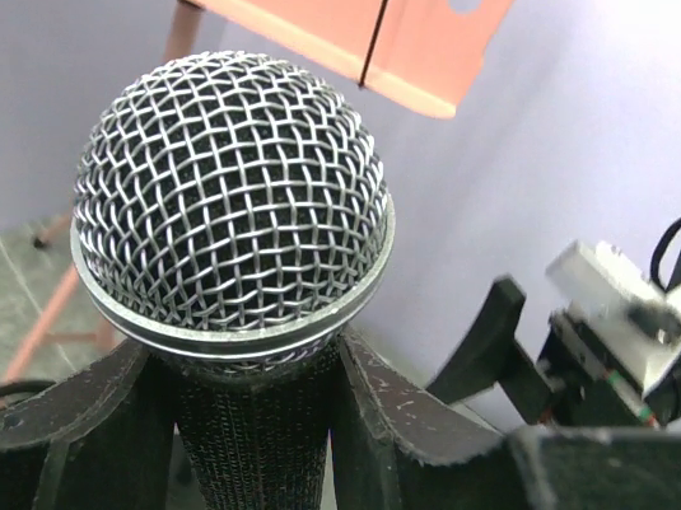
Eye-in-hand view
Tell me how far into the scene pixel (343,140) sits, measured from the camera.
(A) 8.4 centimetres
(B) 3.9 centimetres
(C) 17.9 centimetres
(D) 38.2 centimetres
(A)
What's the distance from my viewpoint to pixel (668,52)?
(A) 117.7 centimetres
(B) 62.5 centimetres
(B)
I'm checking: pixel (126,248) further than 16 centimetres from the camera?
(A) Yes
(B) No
(B)
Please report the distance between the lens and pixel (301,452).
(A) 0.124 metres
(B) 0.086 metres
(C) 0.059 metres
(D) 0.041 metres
(A)
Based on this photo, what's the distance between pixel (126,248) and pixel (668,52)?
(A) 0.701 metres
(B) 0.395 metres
(A)
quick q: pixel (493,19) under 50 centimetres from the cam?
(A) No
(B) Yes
(B)
